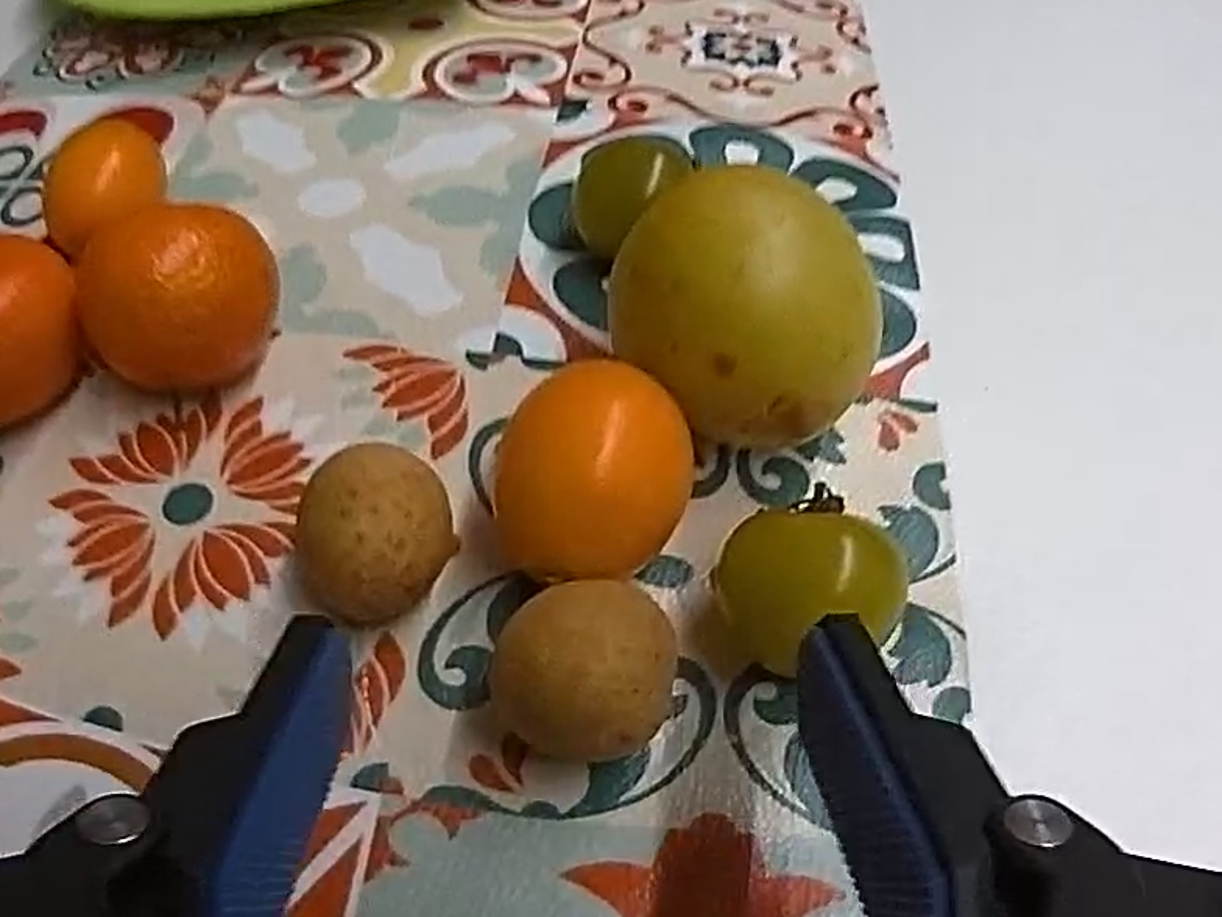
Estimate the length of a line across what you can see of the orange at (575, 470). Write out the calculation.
Real span: about 3.0 cm
Opposite edges: (496, 470), (692, 470)
Apparent span = 692 - 496 = 196 px
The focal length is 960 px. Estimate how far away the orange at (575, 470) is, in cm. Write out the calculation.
Depth = focal length * real span / apparent span = 960 * 3.0 / 196 = 14.7 cm
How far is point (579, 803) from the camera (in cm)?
13.5
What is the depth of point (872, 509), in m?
0.172
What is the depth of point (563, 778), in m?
0.138
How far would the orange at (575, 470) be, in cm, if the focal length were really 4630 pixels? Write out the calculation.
Depth = focal length * real span / apparent span = 4630 * 3.0 / 196 = 70.9 cm
